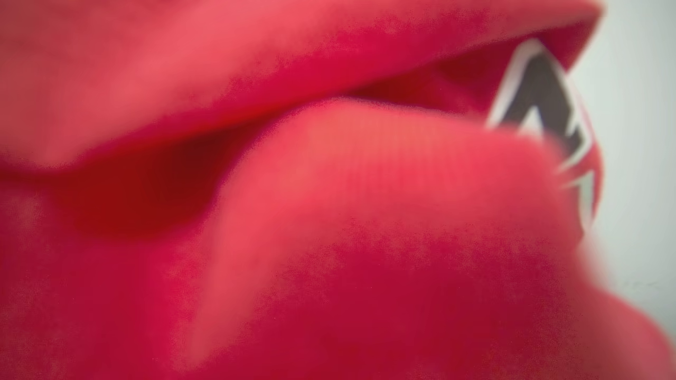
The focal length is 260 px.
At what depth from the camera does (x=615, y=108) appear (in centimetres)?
37.7

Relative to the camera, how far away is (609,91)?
374mm
